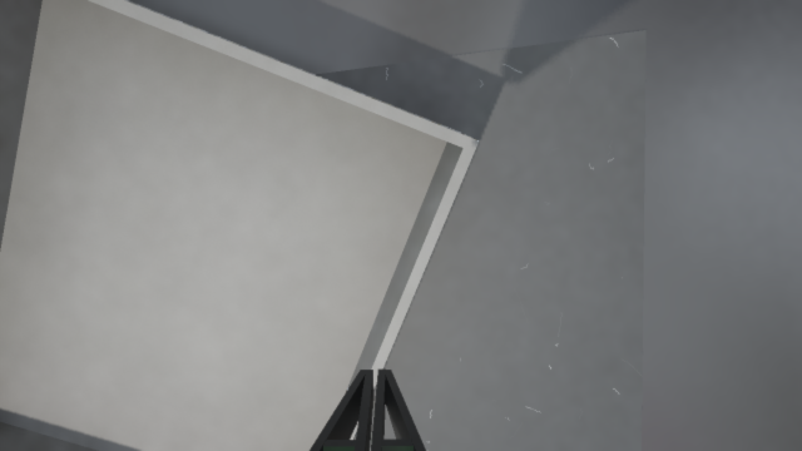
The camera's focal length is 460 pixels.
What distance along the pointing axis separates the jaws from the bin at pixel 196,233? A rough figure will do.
About 17 cm, forward only.

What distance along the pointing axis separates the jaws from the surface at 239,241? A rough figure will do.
About 17 cm, forward only.

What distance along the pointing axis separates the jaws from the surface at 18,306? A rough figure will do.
About 17 cm, forward only.

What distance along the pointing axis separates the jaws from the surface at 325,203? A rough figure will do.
About 16 cm, forward only.

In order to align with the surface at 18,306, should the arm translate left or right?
Looks like left.

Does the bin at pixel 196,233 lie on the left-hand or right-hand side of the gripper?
Should be left.

